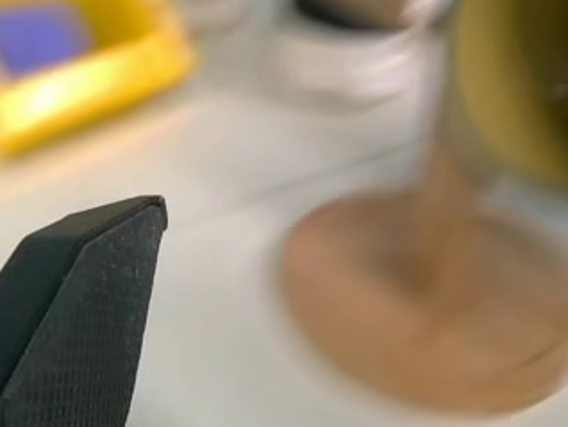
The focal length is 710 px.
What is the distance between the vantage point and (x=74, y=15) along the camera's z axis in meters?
0.463

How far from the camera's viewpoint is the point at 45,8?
44.0 cm

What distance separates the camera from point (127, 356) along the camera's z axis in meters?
0.089

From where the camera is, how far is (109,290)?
0.083 m

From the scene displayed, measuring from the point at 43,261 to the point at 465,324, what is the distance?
22.6 cm

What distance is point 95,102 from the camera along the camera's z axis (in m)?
0.394

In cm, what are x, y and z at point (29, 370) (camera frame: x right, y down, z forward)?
(-2.3, 1.4, 6.5)

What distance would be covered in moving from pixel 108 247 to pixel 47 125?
319mm

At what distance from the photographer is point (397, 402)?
0.851ft

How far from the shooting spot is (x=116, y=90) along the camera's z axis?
0.401 metres

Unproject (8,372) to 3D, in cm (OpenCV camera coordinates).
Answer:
(-2.4, 1.4, 6.3)

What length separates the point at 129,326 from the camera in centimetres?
9.0

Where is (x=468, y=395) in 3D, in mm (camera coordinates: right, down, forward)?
(67, 66, 254)

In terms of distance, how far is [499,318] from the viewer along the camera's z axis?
0.916ft

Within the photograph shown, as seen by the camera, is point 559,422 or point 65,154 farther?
point 65,154

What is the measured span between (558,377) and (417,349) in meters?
0.056

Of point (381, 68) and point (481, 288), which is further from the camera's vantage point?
point (381, 68)

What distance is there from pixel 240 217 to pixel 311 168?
60 millimetres

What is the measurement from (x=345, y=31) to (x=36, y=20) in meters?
0.188
